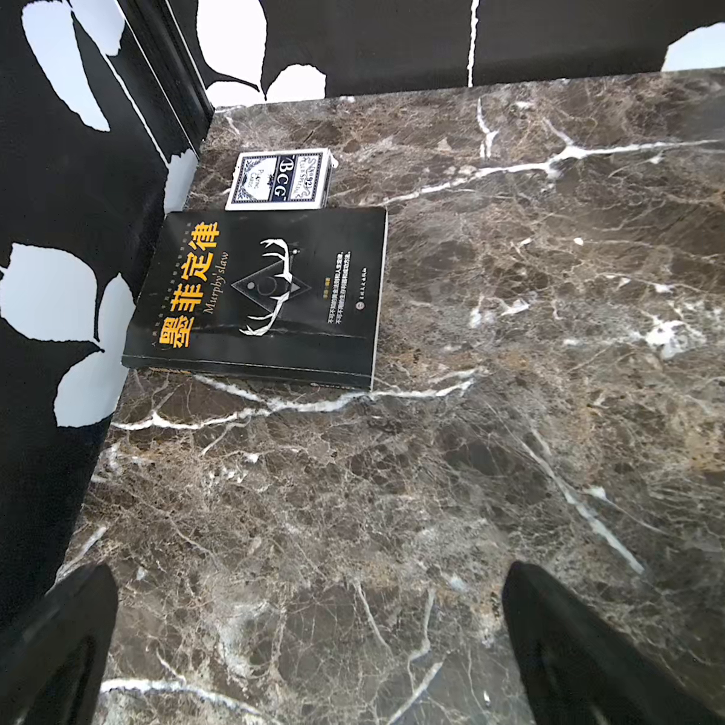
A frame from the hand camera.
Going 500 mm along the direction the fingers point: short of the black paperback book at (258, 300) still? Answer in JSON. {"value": false}
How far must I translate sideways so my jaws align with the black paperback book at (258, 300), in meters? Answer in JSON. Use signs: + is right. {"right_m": -0.039}
